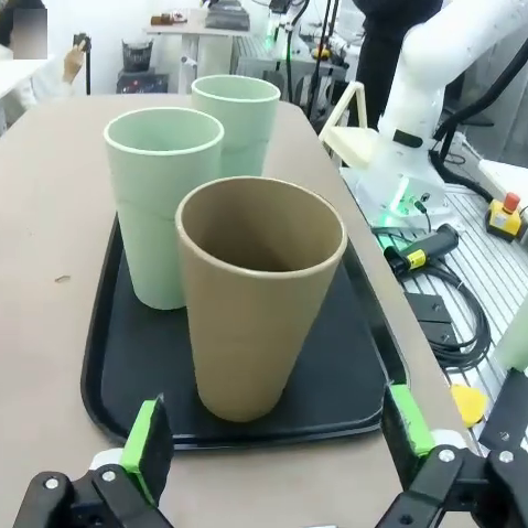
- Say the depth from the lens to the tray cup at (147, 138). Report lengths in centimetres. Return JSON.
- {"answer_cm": 29.8}
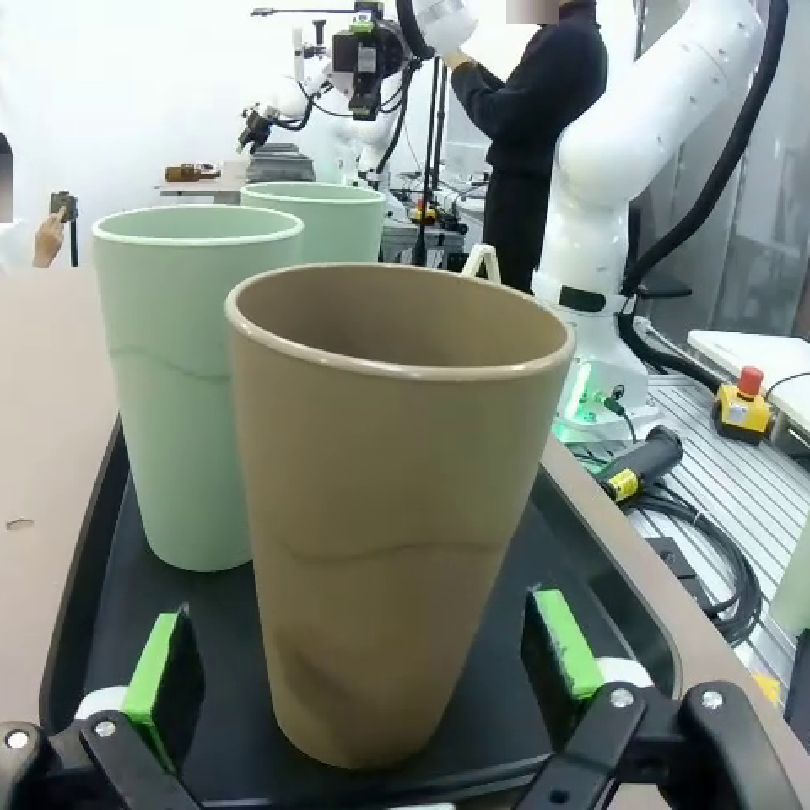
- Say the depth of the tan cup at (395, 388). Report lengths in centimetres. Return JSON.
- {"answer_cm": 11.4}
